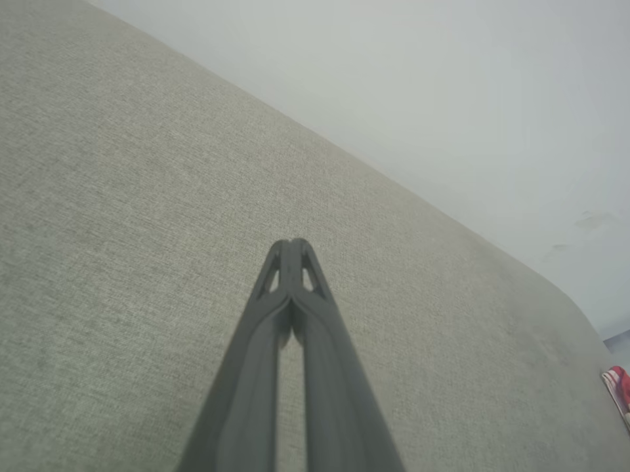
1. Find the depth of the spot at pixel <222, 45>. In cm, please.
Depth: 55.2 centimeters.
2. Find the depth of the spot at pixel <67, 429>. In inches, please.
The depth is 5.0 inches.
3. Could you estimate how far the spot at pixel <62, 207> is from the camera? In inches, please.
It's about 7.0 inches away.
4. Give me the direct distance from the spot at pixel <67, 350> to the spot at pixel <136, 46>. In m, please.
0.341 meters or so.
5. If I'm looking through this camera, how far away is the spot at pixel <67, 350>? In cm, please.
It's about 14.1 centimeters away.
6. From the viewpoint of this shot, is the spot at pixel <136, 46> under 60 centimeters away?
yes
